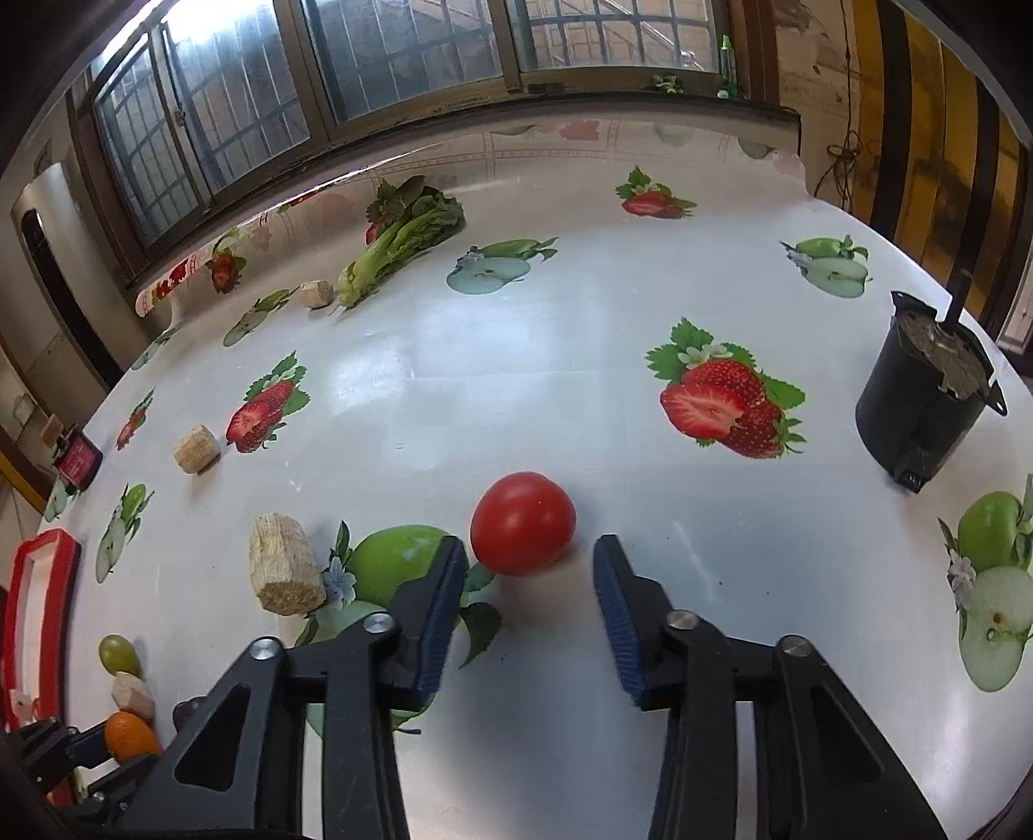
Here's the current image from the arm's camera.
Query: How broad is the red tomato at [525, 517]? Tell me briefly.
Result: Around 3.0 cm, I'd say.
Query: depth of the red tomato at [525, 517]
Tell me briefly.
Result: 11.5 cm, roughly.
